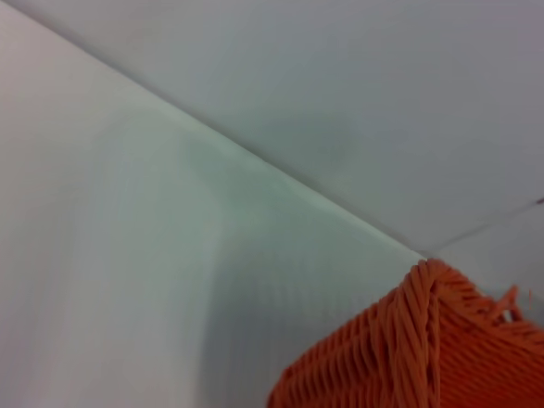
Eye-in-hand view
Along the viewing direction, how far away is the surface at (5, 208), in inches?
=> 10.2 inches
Compare the depth of the surface at (199, 388) and the surface at (231, 155). Which is farther?
=> the surface at (231, 155)
What's the depth to the surface at (115, 42), in inches?
=> 13.0 inches
